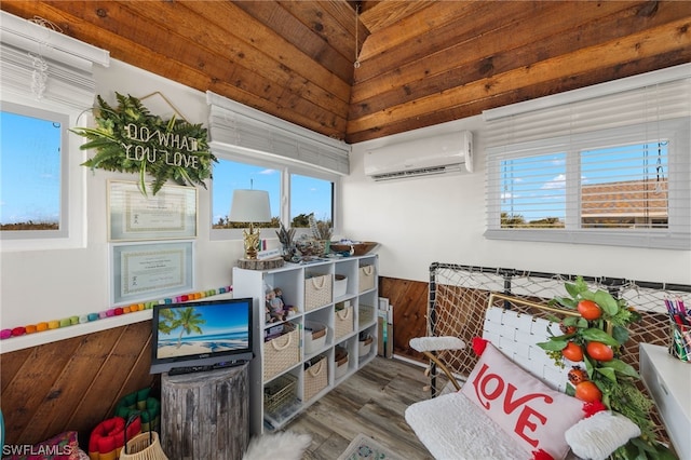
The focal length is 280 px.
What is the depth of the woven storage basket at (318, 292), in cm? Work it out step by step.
Edges: (318, 275), (318, 308)
Physical span ≈ 25.0 cm
Span in the image = 308 - 275 = 33 px
Depth = focal length · physical span / span in the image = 280 · 25.0 / 33 = 212.1 cm
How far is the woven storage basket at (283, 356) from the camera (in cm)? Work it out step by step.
Edges: (298, 326), (264, 381)
Physical span ≈ 43.0 cm
Span in the image = √((298 - 264)² + (381 - 326)²) = 65 px
Depth = focal length · physical span / span in the image = 280 · 43.0 / 65 = 185.2 cm
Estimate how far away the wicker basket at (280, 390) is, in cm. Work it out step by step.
Edges: (263, 401), (297, 382)
Physical span ≈ 27.1 cm
Span in the image = √((297 - 263)² + (401 - 382)²) = 39 px
Depth = focal length · physical span / span in the image = 280 · 27.1 / 39 = 194.6 cm
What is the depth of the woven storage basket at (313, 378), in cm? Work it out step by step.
Edges: (311, 359), (310, 399)
Physical span ≈ 30.4 cm
Span in the image = √((311 - 310)² + (399 - 359)²) = 40 px
Depth = focal length · physical span / span in the image = 280 · 30.4 / 40 = 212.8 cm
